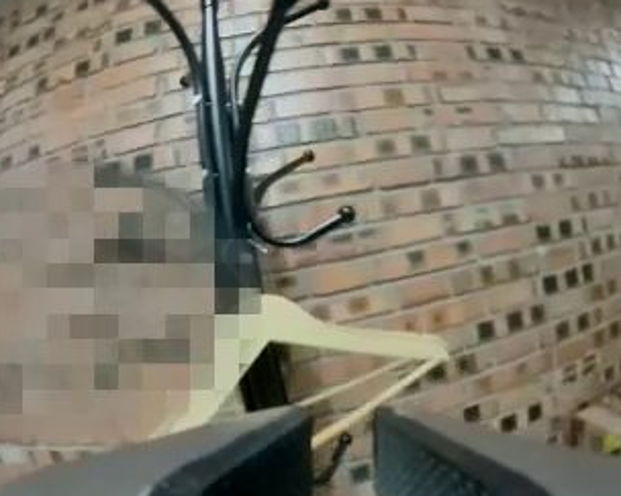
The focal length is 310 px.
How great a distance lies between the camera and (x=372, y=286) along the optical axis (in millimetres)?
584

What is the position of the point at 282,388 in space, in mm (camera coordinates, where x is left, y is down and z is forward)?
(33, 160, 330)

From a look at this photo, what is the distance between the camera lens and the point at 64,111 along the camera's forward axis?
0.588 m

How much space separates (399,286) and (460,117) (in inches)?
16.01

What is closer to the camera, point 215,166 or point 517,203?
point 215,166

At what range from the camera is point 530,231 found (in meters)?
0.606

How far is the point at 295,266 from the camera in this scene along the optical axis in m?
0.582

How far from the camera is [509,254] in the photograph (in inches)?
23.62

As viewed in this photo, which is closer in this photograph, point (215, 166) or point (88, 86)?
point (215, 166)

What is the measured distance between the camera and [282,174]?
43.6 centimetres

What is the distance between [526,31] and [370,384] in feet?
3.349

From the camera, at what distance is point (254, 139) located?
59.6cm

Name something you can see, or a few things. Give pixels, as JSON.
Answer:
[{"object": "hanger", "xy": [338, 352]}]

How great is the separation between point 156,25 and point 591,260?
1.212 meters

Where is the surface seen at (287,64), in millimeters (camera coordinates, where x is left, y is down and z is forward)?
(54, -393, 612)

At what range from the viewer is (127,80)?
0.597 m

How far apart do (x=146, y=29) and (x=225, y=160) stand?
0.592 metres
